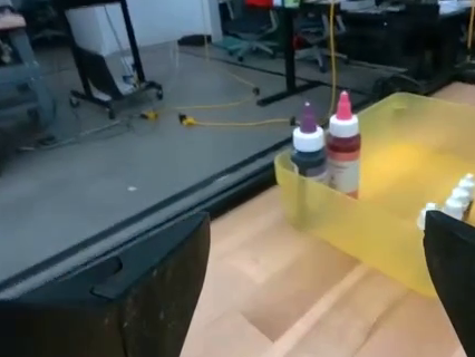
The left-right offset of the yellow plastic tray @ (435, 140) with respect to the end effector is 7.4 inches to the right.
Moving straight along its axis, the tool tip reaches the level of the yellow plastic tray after 14.5 inches.
